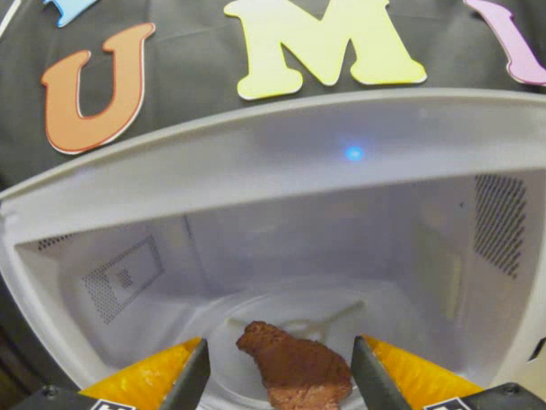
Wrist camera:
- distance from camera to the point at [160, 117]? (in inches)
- approximately 19.8 in
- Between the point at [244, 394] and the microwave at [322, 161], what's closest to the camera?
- the microwave at [322, 161]
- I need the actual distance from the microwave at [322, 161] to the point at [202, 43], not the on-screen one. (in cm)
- approximately 55.4 cm
